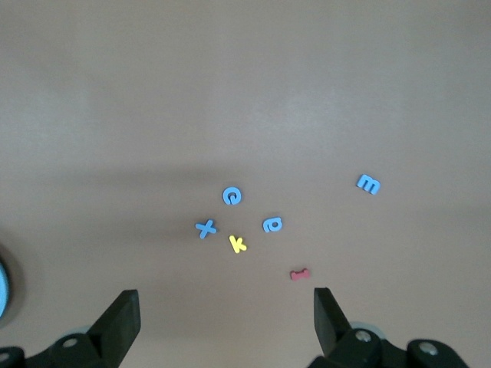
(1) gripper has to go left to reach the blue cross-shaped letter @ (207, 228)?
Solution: Yes
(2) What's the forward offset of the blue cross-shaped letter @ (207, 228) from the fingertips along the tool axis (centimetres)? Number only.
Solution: 35.9
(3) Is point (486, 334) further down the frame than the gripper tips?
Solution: Yes
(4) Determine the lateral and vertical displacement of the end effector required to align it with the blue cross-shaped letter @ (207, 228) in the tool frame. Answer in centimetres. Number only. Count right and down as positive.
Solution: (-5.6, 5.8)
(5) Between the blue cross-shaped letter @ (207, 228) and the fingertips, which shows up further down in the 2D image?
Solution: The fingertips
